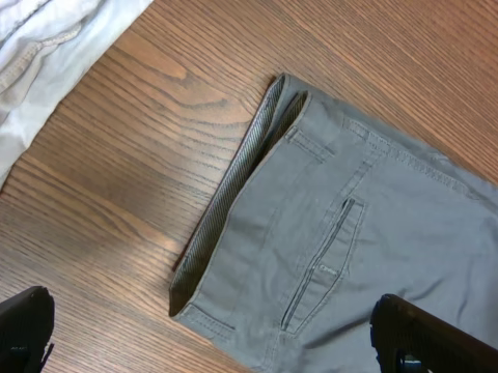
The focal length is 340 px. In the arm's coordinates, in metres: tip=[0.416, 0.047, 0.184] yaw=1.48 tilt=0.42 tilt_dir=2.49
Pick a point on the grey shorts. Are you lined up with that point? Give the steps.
Grey shorts: pixel (349, 219)
Spot straight below the gripper: (160, 204)
Error right in the image ~ 0.176 m
Error up in the image ~ -0.018 m
Image right, in the arm's axes = (cos(yaw), sin(yaw)) = (cos(1.48), sin(1.48)) = (0.091, 0.996)
Image up, in the arm's axes = (-sin(yaw), cos(yaw)) = (-0.996, 0.091)
Move = error right * image right + error up * image up = 0.176 * (0.091, 0.996) + (-0.018) * (-0.996, 0.091) = (0.034, 0.174) m
Target = tip + move = (0.416, 0.047) + (0.034, 0.174) = (0.450, 0.221) m
Length of the move = sqrt(0.034**2 + 0.174**2) = 0.177 m
Lined up (within 0.02 m)? 0.177 >= 0.02, so no
